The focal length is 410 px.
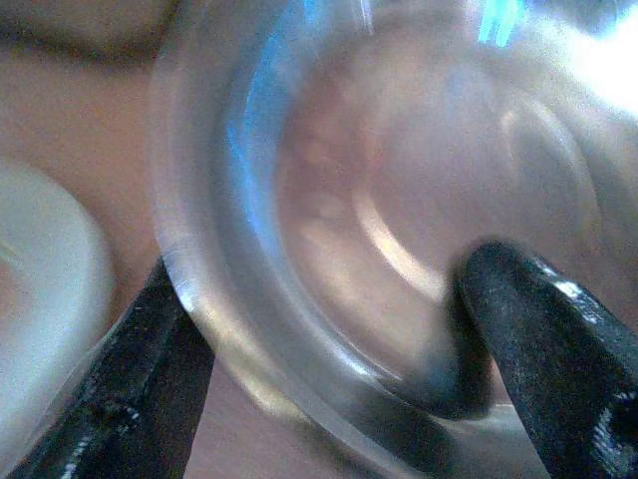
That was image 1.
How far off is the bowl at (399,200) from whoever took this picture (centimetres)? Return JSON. {"result_cm": 11.9}
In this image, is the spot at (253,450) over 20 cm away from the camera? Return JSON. {"result": false}
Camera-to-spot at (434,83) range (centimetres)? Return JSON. {"result_cm": 13.3}
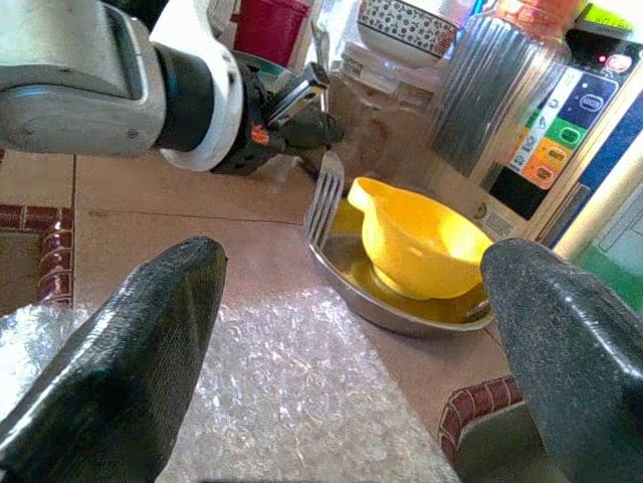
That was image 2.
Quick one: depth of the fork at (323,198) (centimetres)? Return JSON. {"result_cm": 30.9}
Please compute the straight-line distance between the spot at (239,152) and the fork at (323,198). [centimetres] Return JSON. {"result_cm": 10.8}
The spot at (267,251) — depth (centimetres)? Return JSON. {"result_cm": 30.9}
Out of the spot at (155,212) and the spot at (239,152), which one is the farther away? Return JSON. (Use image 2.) {"result": "spot at (155,212)"}
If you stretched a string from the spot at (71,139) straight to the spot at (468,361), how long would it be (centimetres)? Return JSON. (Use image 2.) {"result_cm": 26.8}
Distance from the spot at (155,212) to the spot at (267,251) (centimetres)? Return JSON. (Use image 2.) {"result_cm": 9.1}
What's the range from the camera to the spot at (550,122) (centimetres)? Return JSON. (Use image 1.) {"result_cm": 13.3}
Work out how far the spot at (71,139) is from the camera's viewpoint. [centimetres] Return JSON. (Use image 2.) {"result_cm": 15.6}
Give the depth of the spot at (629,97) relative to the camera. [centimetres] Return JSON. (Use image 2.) {"result_cm": 31.7}
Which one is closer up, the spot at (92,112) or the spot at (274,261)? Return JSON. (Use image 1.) {"result": "spot at (274,261)"}
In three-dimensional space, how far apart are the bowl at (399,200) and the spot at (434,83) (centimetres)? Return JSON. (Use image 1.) {"result_cm": 4.5}
